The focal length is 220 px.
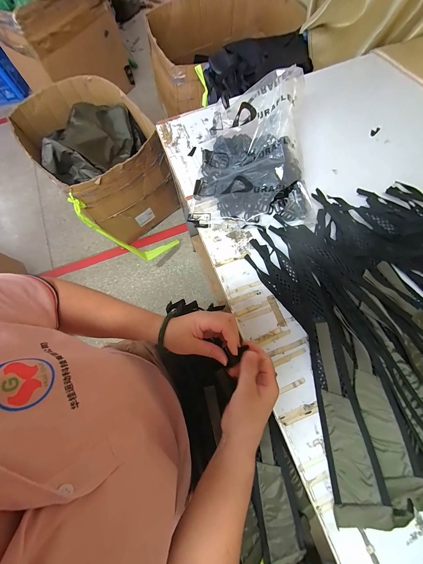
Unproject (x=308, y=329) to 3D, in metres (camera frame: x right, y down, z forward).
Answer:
(0.187, 0.091, 0.419)

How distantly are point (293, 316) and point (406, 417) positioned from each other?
225 mm

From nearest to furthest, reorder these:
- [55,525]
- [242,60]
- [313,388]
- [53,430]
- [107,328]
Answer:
1. [55,525]
2. [53,430]
3. [107,328]
4. [313,388]
5. [242,60]

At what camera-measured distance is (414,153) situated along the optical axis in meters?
0.533

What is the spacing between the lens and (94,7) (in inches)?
46.19

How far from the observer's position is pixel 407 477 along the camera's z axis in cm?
32.4

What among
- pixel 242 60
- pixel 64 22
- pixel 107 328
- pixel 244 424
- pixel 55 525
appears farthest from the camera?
pixel 64 22

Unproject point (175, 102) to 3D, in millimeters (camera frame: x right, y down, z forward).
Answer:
(-164, -826, 998)

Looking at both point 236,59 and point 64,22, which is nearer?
point 236,59

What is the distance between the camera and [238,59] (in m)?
0.797

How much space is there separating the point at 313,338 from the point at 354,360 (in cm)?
7.3

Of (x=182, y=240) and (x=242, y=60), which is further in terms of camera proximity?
(x=182, y=240)

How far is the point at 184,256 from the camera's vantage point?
4.195 feet

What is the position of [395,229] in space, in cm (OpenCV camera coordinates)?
(38.3, -11.0, 45.4)

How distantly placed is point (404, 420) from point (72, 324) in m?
0.542

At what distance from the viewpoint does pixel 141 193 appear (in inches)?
40.37

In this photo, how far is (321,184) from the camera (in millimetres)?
567

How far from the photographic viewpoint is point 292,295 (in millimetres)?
438

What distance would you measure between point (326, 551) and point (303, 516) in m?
0.623

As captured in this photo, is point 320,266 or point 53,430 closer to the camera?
point 53,430

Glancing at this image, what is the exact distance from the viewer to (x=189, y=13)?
110.8cm

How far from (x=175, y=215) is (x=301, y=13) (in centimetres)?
110.1

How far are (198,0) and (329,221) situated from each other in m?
1.422
